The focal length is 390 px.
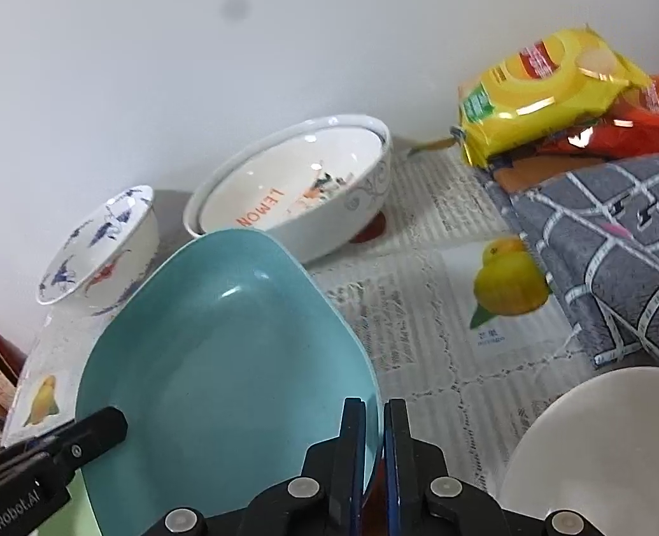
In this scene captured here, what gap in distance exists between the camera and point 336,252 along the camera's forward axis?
0.331 metres

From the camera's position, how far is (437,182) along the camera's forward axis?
359mm

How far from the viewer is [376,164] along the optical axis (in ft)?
0.912

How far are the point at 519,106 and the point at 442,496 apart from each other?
31.8cm

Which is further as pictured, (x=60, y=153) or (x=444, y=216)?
(x=60, y=153)

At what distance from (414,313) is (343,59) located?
28.1 cm

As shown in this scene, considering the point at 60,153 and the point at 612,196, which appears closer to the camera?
the point at 612,196

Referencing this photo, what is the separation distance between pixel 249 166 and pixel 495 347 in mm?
309

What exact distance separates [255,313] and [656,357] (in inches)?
7.25

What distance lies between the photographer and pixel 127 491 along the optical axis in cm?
13.2

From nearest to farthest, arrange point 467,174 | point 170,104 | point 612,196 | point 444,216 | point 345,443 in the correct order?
point 345,443 → point 612,196 → point 444,216 → point 467,174 → point 170,104

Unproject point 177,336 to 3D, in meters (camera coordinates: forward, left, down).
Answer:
(0.168, 0.070, 0.030)

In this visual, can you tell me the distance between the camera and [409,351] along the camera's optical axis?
23.6 centimetres

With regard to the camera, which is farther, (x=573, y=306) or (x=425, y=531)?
(x=573, y=306)

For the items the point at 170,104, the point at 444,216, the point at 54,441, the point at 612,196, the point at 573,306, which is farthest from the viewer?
the point at 170,104

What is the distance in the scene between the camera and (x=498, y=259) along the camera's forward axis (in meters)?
0.255

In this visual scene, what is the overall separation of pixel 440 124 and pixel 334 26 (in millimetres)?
162

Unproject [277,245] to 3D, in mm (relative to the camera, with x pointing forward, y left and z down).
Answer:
(157, 21, -9)

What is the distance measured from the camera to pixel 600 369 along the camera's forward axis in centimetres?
17.5

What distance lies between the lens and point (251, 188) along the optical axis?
0.405m

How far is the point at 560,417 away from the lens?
12.2 cm

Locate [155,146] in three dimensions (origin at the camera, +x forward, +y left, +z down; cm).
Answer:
(42.3, 21.0, -14.8)

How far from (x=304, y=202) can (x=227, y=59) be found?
182 mm
